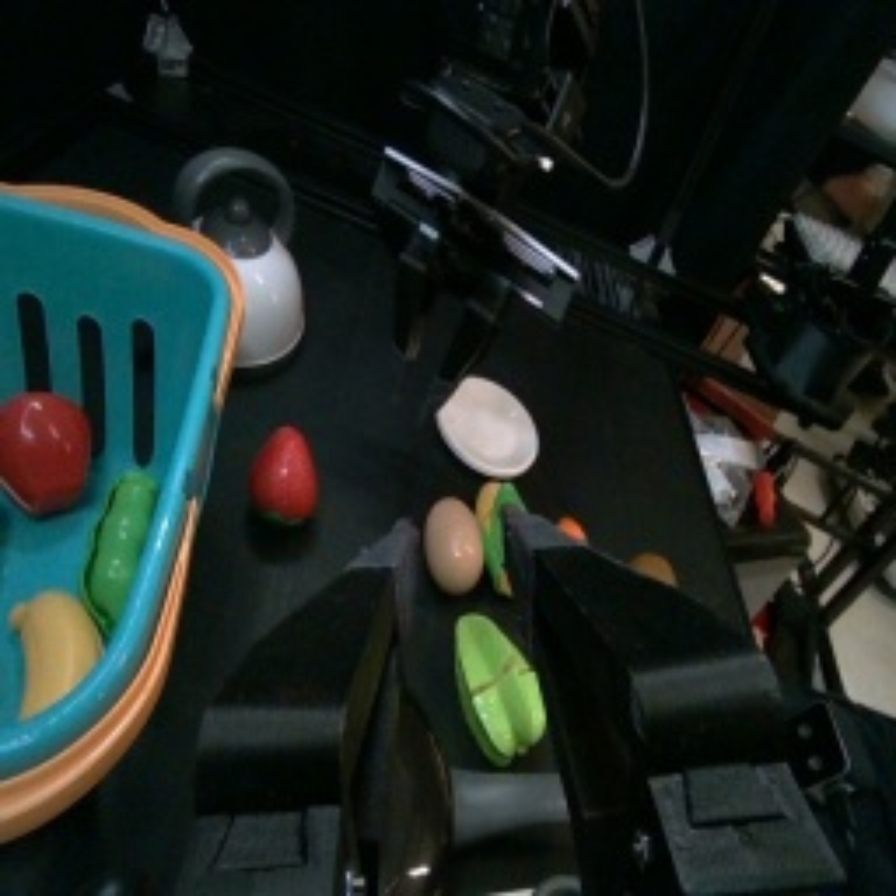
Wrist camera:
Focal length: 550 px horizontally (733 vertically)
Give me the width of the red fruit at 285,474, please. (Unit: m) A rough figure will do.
Roughly 0.04 metres

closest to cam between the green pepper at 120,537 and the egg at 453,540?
The green pepper

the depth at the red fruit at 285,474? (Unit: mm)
Roughly 364 millimetres

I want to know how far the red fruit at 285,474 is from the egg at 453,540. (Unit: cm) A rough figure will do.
Roughly 12 centimetres

